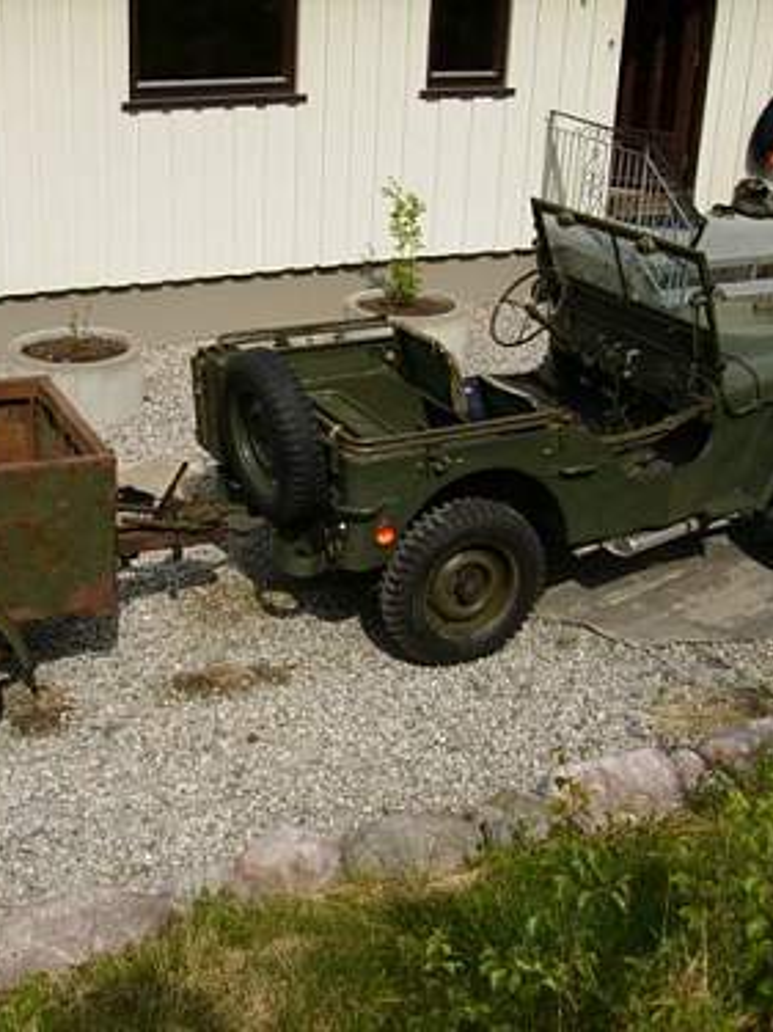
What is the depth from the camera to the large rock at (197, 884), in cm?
513.3
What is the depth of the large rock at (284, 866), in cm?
511.3
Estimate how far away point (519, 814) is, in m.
5.340
